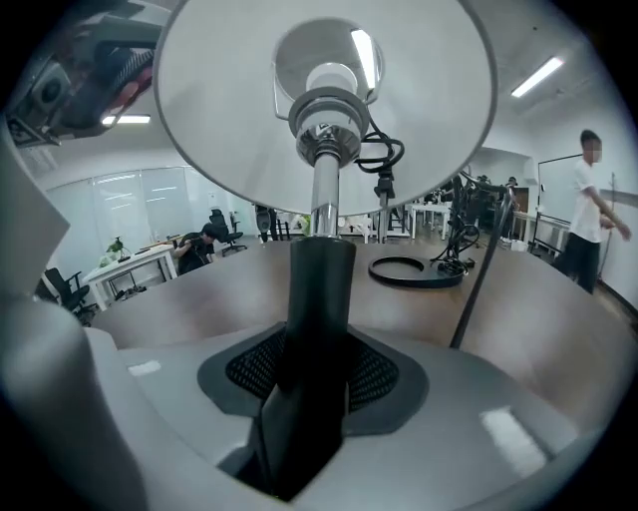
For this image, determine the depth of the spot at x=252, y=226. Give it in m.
roughly 4.183 m
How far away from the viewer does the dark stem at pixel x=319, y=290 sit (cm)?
roughly 8.1 cm
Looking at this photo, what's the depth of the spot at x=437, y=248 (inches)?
roughly 16.7 in
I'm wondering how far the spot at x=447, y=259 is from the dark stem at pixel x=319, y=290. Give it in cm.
roughly 32.3 cm
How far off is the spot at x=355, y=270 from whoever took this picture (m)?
roughly 0.355 m
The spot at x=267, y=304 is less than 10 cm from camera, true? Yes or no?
no
